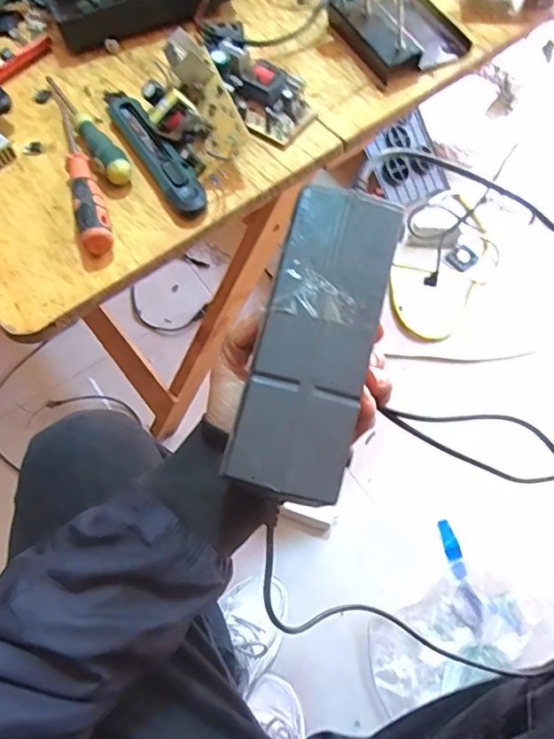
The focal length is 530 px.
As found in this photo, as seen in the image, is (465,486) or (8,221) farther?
(465,486)

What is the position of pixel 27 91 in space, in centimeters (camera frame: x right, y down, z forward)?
(-23.7, -26.1, 51.8)

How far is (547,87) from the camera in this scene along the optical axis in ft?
4.240

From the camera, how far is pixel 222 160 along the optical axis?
0.457 metres

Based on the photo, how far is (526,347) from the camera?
40.93 inches

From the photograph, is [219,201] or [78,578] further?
[219,201]

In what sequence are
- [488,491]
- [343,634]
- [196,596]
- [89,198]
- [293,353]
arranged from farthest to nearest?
1. [488,491]
2. [343,634]
3. [89,198]
4. [196,596]
5. [293,353]

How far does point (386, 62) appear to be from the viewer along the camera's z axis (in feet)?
1.664

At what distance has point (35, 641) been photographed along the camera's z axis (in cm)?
29.0

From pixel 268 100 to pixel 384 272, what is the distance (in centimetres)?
27.0

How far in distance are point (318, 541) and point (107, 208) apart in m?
0.614

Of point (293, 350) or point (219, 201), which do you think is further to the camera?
point (219, 201)

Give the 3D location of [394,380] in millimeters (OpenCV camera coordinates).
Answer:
(218, 23, 996)

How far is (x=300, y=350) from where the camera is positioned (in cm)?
29.1

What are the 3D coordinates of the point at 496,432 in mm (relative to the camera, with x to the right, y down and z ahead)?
(381, 112, 930)

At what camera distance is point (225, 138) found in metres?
0.458

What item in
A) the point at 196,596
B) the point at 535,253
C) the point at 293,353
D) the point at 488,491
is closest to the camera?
the point at 293,353

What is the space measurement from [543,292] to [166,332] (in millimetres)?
743

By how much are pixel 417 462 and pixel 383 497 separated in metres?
0.103

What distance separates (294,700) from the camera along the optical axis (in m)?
0.718

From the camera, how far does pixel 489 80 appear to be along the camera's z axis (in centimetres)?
126.3

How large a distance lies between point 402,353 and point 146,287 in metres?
0.513

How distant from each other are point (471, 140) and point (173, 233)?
1.002 metres
